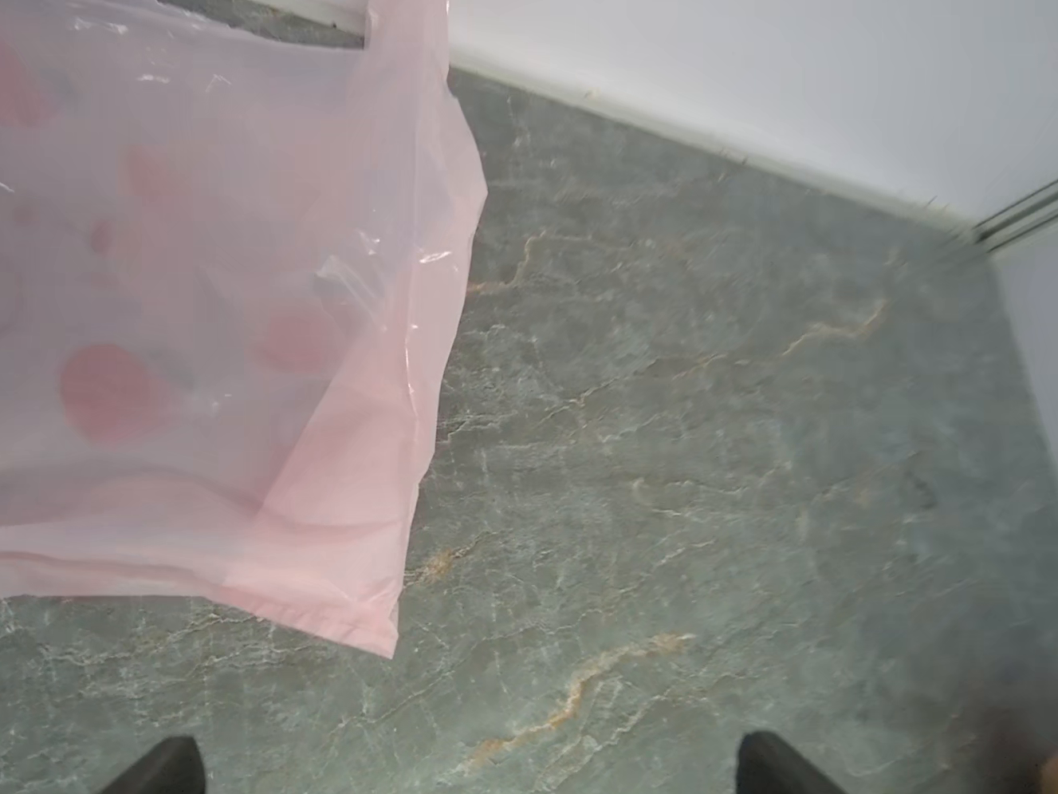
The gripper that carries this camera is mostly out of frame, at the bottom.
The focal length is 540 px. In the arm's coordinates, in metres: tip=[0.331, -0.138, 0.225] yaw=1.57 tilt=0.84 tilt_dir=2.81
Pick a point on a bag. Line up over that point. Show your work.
Bag: pixel (97, 282)
Going straight down, the gripper lands at: (316, 690)
Error right in the picture ≈ -0.132 m
Error up in the picture ≈ 0.195 m
Picture right, in the arm's axes = (cos(yaw), sin(yaw)) = (cos(1.57), sin(1.57)) = (0.001, 1.000)
Picture up, in the arm's axes = (-sin(yaw), cos(yaw)) = (-1.000, 0.001)
Move = error right × picture right + error up × picture up = -0.132 × (0.001, 1.000) + 0.195 × (-1.000, 0.001) = (-0.195, -0.132) m
Target = tip + move = (0.331, -0.138) + (-0.195, -0.132) = (0.136, -0.270) m
Distance to move = √((-0.195)² + (-0.132)²) = 0.235 m
Lined up already (within 0.02 m)? 0.235 ≥ 0.02, so no
